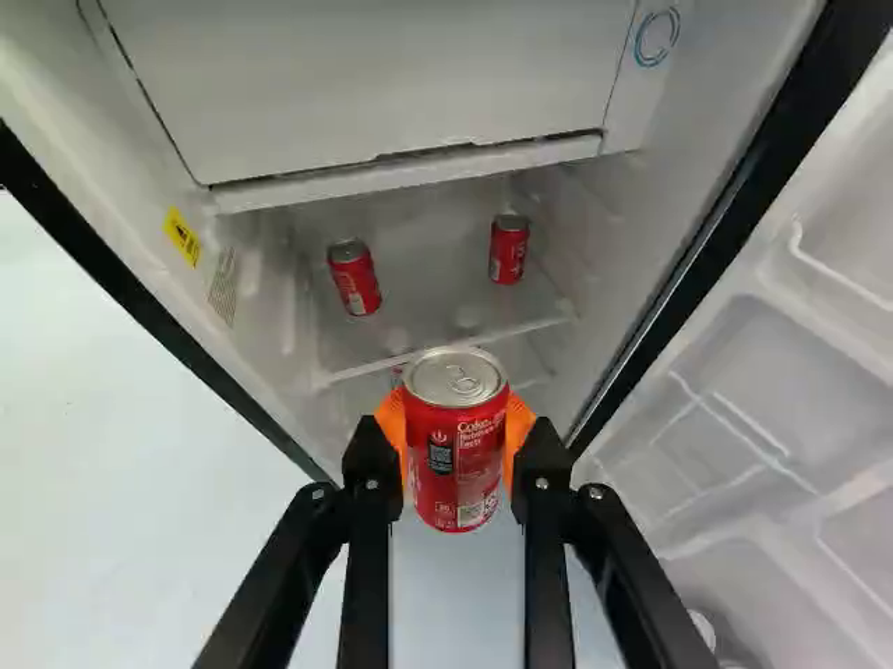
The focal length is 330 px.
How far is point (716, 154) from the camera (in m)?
0.265
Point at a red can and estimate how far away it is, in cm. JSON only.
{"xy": [509, 230], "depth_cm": 47.6}
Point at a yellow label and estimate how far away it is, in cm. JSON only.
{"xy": [177, 230], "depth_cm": 20.9}
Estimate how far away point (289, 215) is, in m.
0.514
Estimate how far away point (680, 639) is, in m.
0.079
